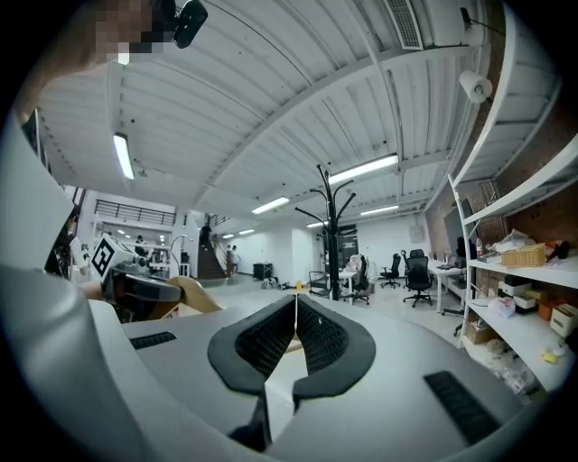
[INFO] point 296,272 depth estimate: 16.4 feet
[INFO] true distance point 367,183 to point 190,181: 13.9 feet
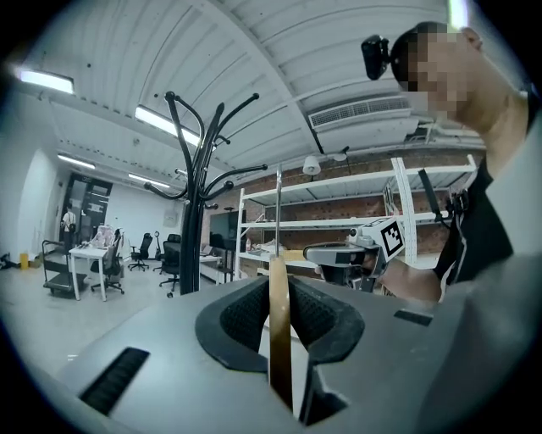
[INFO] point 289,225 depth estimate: 4.5 feet
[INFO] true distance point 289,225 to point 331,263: 3.9 feet
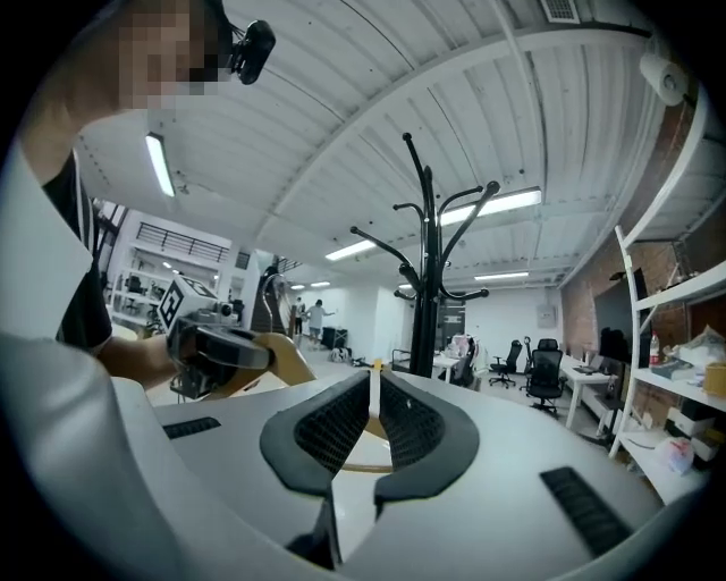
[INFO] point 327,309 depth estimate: 18.2 feet
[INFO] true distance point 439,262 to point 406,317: 16.8 feet
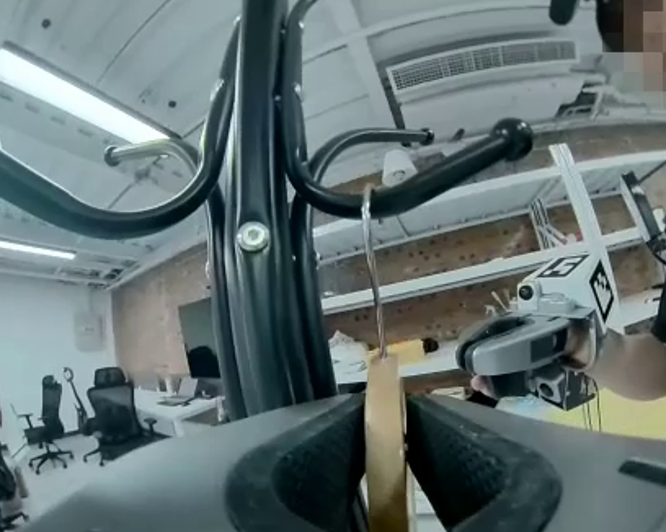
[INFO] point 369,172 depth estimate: 7.3 feet
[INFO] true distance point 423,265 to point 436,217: 1.4 feet
